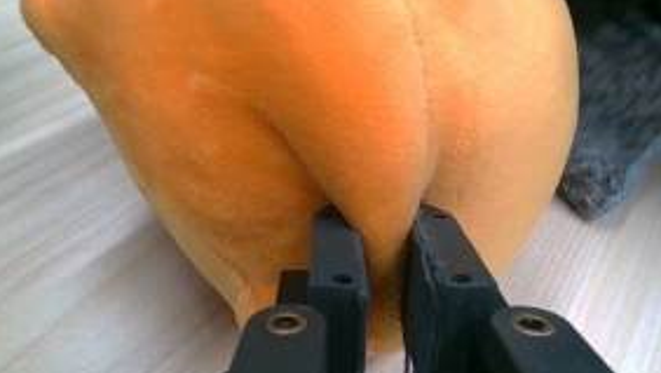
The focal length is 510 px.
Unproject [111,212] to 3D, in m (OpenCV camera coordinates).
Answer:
(-0.071, 0.008, 0.165)

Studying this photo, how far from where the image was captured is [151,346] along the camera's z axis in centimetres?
13.7

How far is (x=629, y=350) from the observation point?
0.168 meters

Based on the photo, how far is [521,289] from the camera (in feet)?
0.584

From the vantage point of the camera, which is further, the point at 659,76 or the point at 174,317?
the point at 659,76

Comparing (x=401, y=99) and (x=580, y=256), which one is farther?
(x=580, y=256)

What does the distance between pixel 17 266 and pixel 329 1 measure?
0.124 m

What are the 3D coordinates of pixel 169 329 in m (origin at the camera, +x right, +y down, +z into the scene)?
(-0.045, 0.040, 0.142)

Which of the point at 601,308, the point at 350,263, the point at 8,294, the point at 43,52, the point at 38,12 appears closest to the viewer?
the point at 350,263

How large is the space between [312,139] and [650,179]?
0.724 feet

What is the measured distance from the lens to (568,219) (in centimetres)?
20.9

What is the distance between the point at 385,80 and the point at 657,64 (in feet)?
0.543

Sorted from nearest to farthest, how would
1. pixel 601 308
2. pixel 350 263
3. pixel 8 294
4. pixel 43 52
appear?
1. pixel 350 263
2. pixel 8 294
3. pixel 601 308
4. pixel 43 52

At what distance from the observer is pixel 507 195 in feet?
0.358

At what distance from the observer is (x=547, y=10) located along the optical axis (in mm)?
125

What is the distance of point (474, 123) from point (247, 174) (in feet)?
0.153

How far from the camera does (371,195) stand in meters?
0.087

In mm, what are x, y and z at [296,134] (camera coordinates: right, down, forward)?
(-6, -9, 86)

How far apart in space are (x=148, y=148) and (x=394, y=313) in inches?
2.22

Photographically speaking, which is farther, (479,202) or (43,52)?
(43,52)

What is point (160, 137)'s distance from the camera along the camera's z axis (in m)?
0.092

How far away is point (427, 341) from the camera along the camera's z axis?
0.076 metres

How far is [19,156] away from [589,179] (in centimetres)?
21.5
